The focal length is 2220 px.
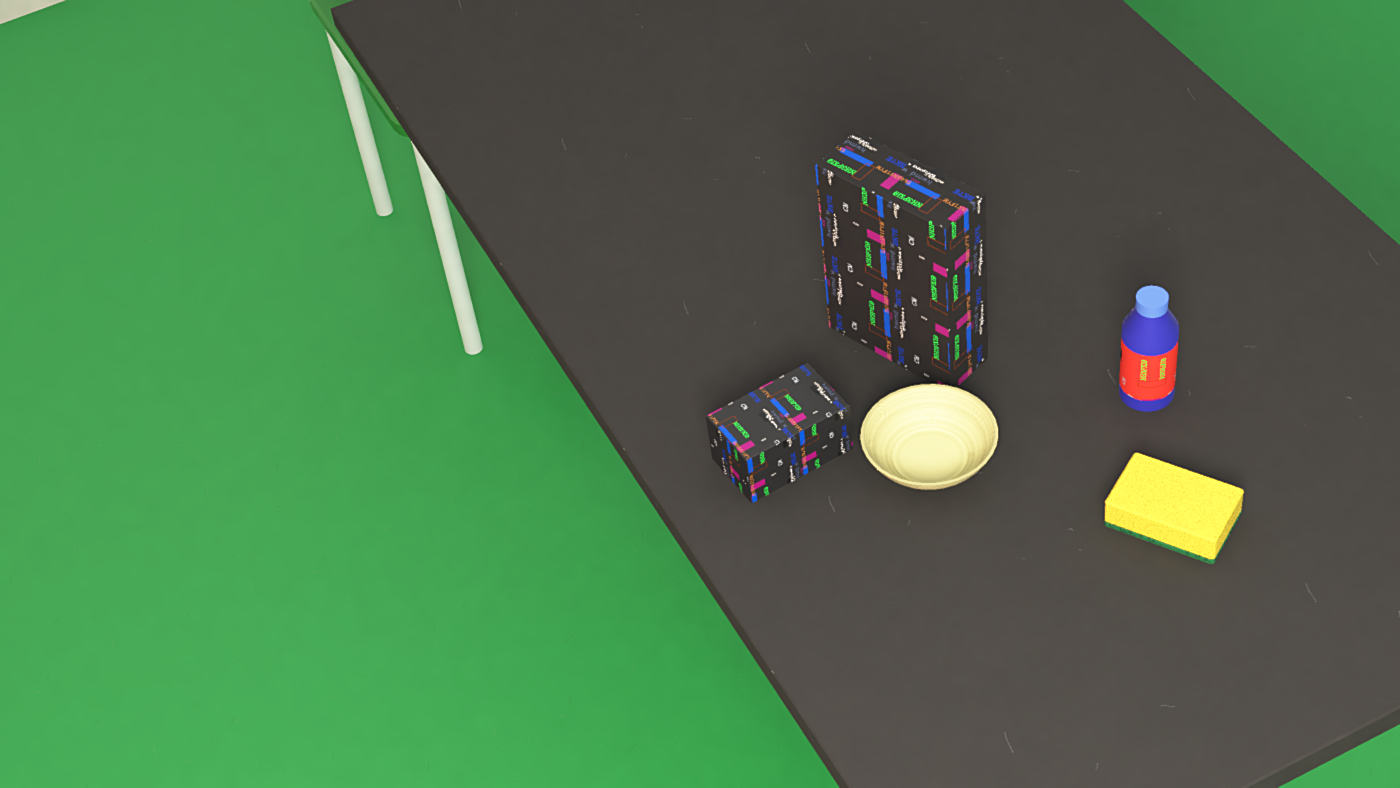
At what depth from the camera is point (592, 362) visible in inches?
89.76

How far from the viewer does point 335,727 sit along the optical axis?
295.7 cm

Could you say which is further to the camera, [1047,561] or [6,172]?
[6,172]

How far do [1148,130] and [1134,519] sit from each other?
0.581 metres

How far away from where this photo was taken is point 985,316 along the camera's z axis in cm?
218.0

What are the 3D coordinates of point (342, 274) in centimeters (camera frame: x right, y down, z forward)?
(-57.6, -19.3, 357.5)

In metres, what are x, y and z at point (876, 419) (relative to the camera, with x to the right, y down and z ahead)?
(0.171, 0.025, 2.146)

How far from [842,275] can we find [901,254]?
0.348 feet

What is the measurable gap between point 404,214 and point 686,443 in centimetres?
158.4

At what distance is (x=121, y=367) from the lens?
3.479m

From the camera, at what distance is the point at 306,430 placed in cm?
334.2

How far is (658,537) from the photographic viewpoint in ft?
10.257

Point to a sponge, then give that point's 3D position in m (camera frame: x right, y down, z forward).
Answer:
[1173, 508], at (0.432, 0.104, 2.024)

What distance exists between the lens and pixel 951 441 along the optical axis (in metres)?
2.149

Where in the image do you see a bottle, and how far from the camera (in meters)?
(1149,352), 2.097 meters

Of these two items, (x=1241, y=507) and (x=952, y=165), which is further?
(x=952, y=165)

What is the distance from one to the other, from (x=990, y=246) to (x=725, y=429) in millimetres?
408

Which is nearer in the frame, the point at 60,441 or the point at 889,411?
the point at 889,411

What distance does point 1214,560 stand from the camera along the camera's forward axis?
6.616 feet
